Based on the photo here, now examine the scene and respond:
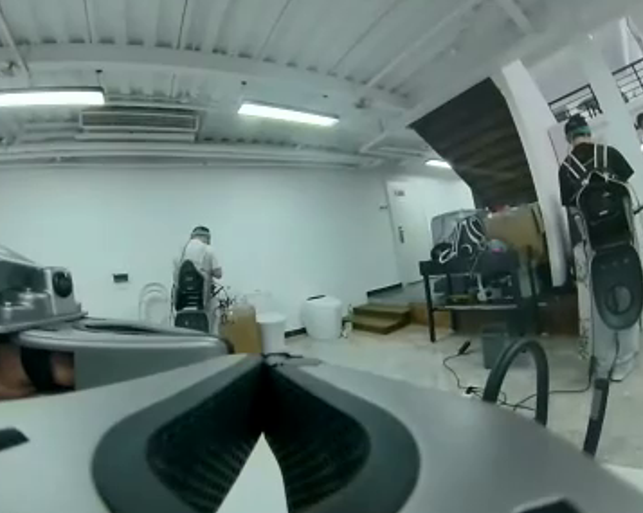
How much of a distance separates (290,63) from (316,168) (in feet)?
6.83

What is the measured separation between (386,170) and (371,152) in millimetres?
1156

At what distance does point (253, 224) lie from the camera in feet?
11.62

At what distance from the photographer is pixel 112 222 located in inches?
101.02

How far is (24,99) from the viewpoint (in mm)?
1122

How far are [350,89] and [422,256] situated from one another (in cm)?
370.3

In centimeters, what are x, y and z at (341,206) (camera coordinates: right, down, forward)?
(33.3, -80.9, 439.5)

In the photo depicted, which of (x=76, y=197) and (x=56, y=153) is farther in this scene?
(x=76, y=197)

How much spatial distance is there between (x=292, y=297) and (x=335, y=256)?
965 millimetres

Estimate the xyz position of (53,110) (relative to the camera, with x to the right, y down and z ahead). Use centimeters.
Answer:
(-271.6, -145.7, 168.2)

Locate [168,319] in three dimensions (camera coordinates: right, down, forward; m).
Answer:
(-1.644, 0.742, 2.674)

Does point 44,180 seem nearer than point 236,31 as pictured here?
No

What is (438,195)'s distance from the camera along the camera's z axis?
592.1cm

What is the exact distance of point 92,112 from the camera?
5.793 ft

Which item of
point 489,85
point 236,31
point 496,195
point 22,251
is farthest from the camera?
point 496,195

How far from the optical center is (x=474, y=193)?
4.40 metres

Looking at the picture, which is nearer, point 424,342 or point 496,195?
point 424,342

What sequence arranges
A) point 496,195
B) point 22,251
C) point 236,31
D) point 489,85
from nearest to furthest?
point 236,31, point 22,251, point 489,85, point 496,195

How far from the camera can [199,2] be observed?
1.25 m

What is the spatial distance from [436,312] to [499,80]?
280.1 centimetres

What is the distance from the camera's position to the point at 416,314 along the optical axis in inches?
141.57

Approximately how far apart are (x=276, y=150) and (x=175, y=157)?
1337 millimetres

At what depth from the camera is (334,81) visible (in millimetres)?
2471
